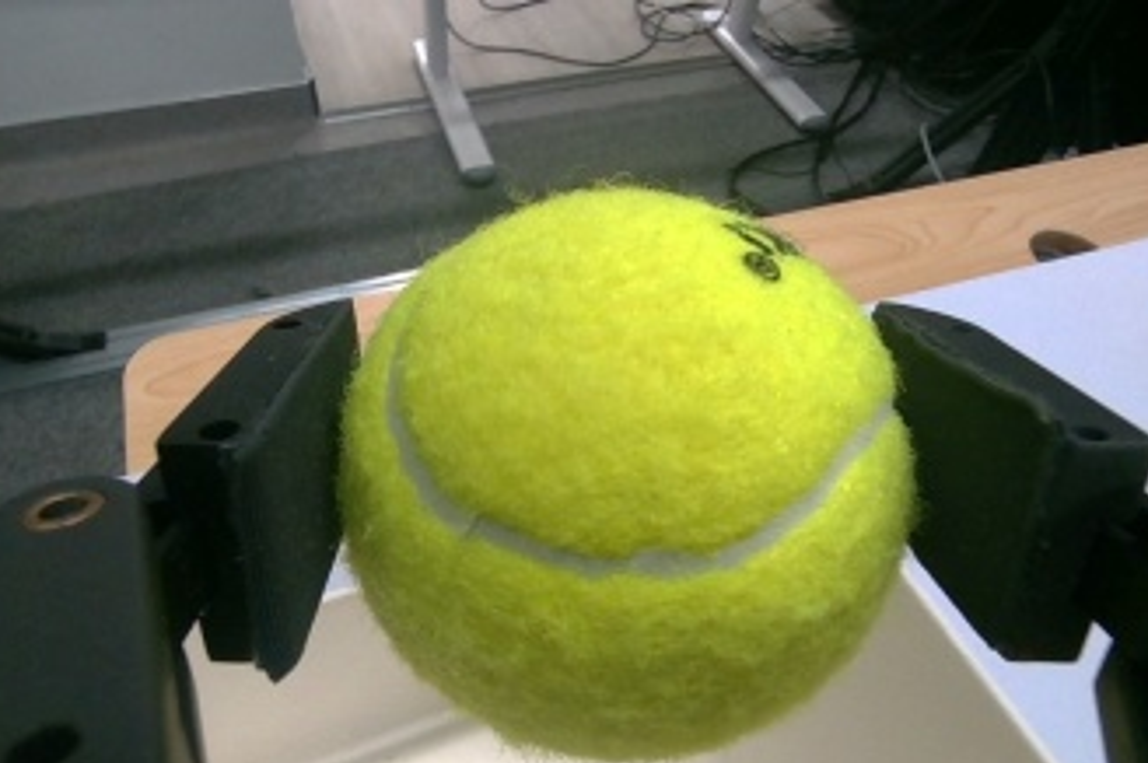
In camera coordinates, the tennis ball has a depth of 0.059 m.
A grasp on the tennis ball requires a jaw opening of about 0.055 m.
